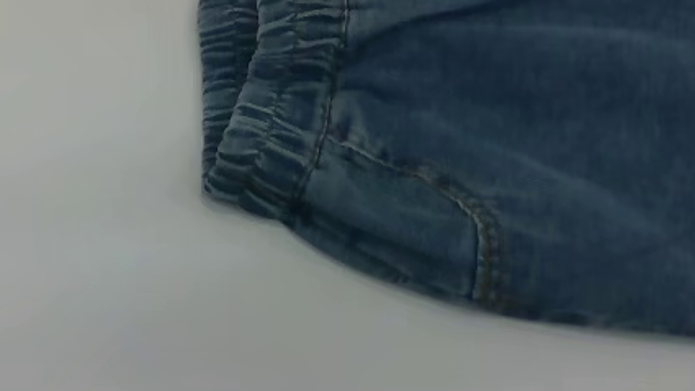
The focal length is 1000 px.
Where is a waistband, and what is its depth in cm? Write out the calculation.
Position in the image: (270, 20)
Edge pixels: (201, 41), (342, 41)
Apparent size = 342 − 201 = 141 px
True size ≈ 7.0 cm
Distance from the camera = focal length × true size / apparent size = 1000 × 7.0 / 141 = 49.6 cm
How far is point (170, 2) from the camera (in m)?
0.520
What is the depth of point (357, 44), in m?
0.476
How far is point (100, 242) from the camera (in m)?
0.452
